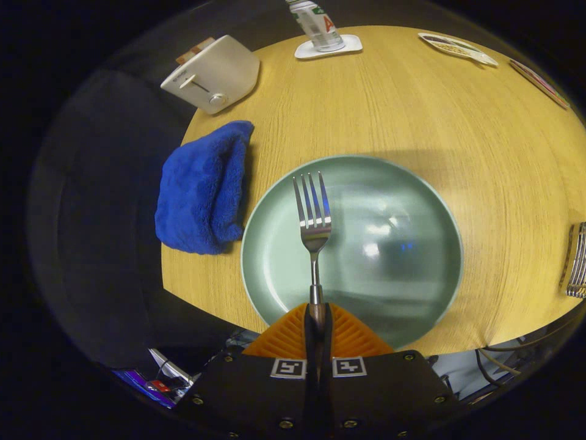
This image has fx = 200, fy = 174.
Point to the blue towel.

(202, 189)

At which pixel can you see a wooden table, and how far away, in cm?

(412, 104), 17 centimetres

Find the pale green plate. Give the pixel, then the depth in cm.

(412, 201), 15 centimetres

